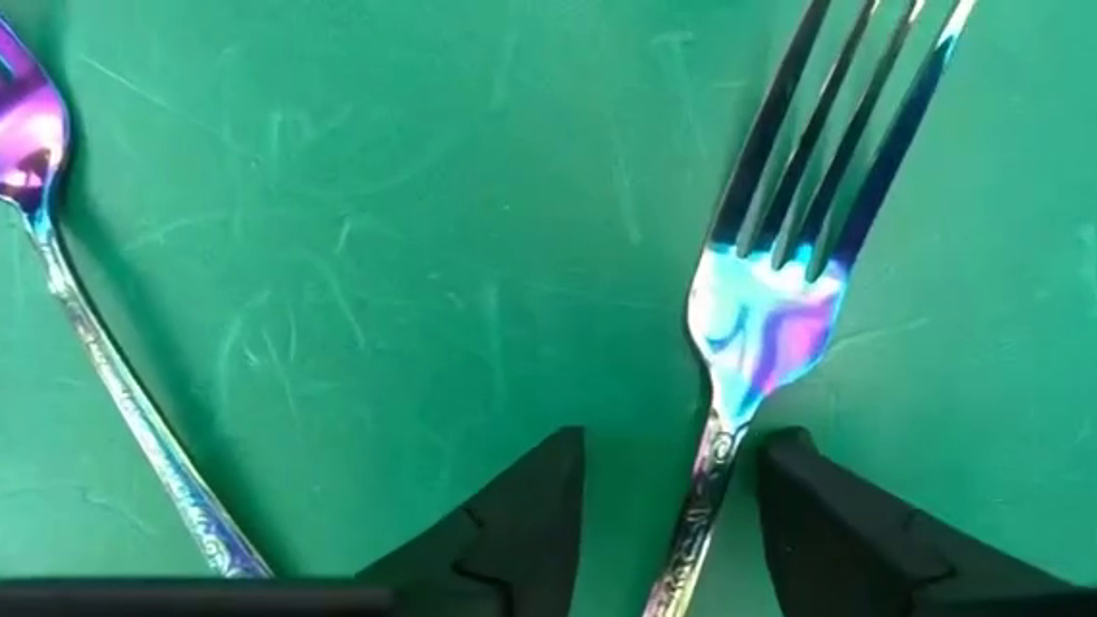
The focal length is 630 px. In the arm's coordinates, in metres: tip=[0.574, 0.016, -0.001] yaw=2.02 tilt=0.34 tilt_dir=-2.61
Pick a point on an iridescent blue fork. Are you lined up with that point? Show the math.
Iridescent blue fork: at (775, 330)
Going straight down, the gripper lands at: (672, 458)
Offset right in the picture: about 0.015 m
Offset up in the picture: about 0.023 m
Picture right, in the arm's axes = (cos(yaw), sin(yaw)) = (cos(2.02), sin(2.02)) = (-0.434, 0.901)
Picture up, in the arm's axes = (-sin(yaw), cos(yaw)) = (-0.901, -0.434)
Move = offset right * picture right + offset up * picture up = 0.015 * (-0.434, 0.901) + 0.023 * (-0.901, -0.434) = (-0.027, 0.004) m
Target = tip + move = (0.574, 0.016) + (-0.027, 0.004) = (0.547, 0.020) m
Distance to move = sqrt((-0.027)^2 + 0.004^2) = 0.027 m
Lined up (within 0.02 m)? 0.027 >= 0.02, so no
